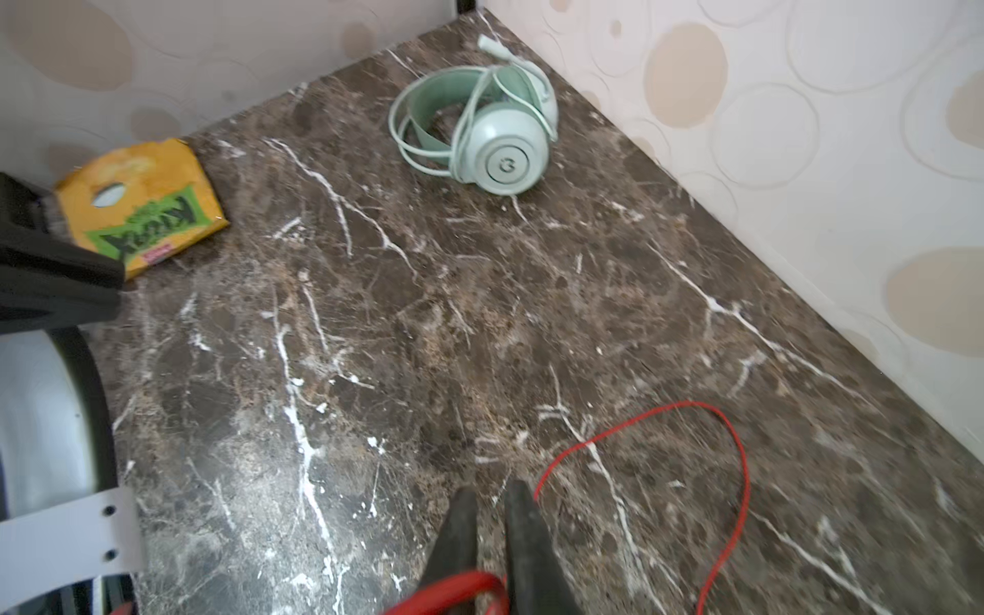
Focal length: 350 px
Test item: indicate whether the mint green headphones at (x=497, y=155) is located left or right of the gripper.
right
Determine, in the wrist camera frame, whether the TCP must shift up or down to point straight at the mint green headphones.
up
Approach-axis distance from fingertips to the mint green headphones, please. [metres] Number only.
0.364
